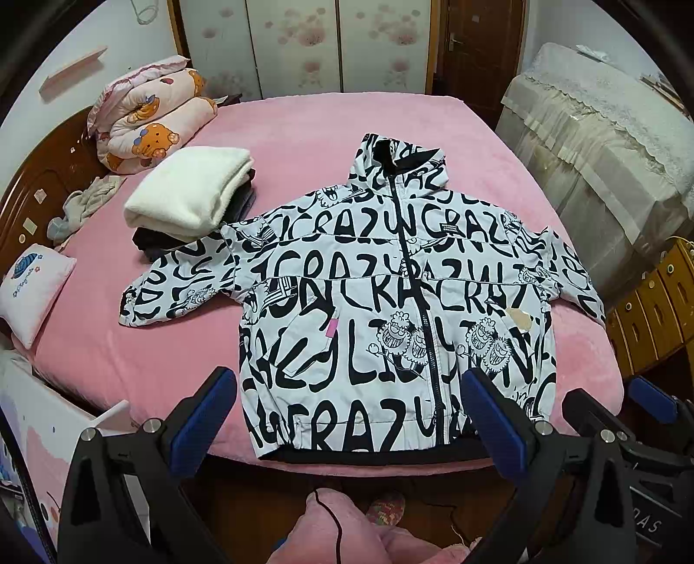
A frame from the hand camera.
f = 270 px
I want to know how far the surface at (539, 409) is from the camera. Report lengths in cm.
33.0

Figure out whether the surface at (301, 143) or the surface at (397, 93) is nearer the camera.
surface at (301, 143)

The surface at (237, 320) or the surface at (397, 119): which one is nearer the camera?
surface at (237, 320)

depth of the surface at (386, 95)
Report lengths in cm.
125.1

